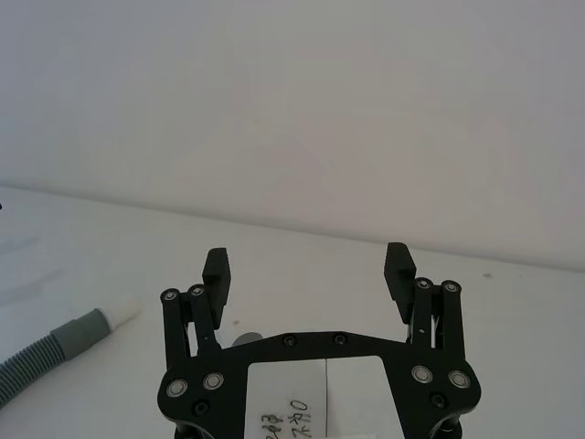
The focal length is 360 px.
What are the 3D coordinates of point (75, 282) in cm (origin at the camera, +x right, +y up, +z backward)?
(-20.6, -5.9, -33.5)

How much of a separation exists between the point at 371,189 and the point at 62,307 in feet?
1.061

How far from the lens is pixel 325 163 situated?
1.314 feet

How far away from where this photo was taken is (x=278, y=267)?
0.363m

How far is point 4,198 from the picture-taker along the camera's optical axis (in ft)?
1.482

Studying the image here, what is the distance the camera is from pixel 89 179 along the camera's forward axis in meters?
0.478

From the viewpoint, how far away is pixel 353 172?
0.399m

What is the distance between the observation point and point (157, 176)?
17.95 inches

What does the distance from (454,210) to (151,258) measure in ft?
1.085

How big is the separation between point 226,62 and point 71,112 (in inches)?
8.35

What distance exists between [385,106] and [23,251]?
1.302 feet

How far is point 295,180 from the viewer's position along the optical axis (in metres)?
0.420

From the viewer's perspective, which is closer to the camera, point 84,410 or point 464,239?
point 84,410

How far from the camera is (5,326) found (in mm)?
290

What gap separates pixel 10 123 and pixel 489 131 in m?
0.559

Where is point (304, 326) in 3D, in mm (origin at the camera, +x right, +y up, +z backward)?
(9, -90, -302)

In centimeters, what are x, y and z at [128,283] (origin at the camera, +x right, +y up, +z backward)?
(-15.6, -6.0, -33.7)

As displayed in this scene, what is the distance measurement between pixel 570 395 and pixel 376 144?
267 mm

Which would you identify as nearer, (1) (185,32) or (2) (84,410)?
(2) (84,410)

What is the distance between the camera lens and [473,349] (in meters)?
0.295

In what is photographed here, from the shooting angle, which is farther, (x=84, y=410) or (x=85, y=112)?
(x=85, y=112)
